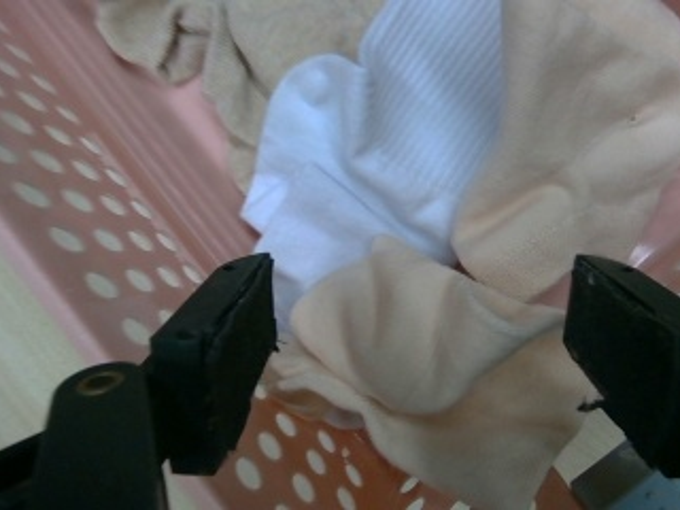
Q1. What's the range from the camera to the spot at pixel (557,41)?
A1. Estimated at 120 millimetres.

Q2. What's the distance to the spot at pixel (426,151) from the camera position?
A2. Looks like 160 millimetres.

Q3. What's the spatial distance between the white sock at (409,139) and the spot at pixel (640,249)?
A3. Best guess: 98 millimetres.

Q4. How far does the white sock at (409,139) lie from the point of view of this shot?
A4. About 159 millimetres from the camera.

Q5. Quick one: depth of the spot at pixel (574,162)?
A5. Roughly 137 millimetres from the viewpoint.

